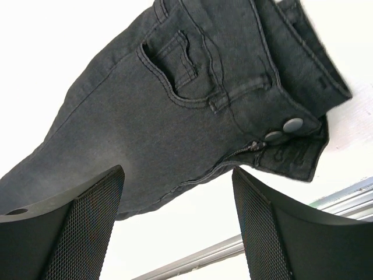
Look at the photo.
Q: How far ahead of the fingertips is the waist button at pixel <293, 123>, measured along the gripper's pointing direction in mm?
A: ~73 millimeters
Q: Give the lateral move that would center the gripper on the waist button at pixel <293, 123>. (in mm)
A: 109 millimeters to the right
